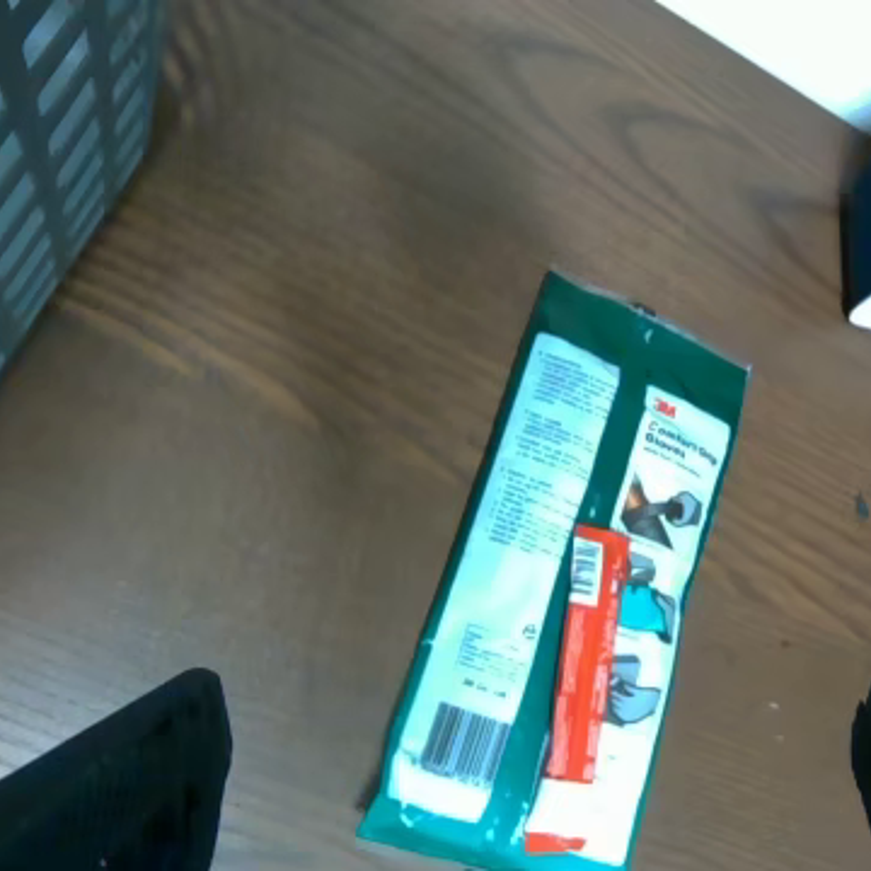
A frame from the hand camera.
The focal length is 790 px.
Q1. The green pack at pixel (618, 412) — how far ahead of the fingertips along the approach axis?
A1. 322 mm

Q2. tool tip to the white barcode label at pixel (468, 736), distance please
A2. 294 mm

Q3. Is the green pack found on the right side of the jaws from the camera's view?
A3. yes

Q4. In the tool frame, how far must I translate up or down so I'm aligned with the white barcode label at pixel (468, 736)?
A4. down 215 mm

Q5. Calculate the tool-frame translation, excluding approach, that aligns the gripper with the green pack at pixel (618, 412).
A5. right 44 mm, then down 106 mm

